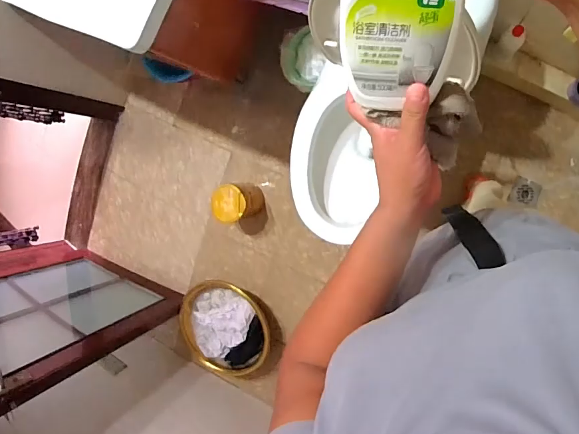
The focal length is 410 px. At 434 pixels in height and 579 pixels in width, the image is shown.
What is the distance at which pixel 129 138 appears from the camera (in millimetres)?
1673

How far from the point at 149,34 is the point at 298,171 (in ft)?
1.732

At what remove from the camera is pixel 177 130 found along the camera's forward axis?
1.600 meters

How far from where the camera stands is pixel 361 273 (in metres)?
0.373

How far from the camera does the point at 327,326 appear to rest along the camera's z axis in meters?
0.385

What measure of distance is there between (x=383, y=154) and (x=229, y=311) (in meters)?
1.244

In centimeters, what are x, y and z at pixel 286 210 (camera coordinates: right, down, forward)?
(-1.0, -2.2, 149.3)

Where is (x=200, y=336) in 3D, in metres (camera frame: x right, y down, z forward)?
(-0.370, 0.469, 1.548)

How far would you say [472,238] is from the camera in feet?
1.300

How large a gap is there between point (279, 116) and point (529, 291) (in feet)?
4.474

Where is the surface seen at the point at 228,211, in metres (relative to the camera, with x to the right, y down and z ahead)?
(-0.207, -0.015, 1.352)

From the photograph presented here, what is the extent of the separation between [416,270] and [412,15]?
0.271 meters

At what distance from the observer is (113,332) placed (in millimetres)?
1192

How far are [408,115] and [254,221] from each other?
4.210 feet

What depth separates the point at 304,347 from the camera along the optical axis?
0.390m

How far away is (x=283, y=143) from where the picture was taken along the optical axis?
1518 mm

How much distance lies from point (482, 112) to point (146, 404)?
1.557 meters

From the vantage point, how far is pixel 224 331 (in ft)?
5.010
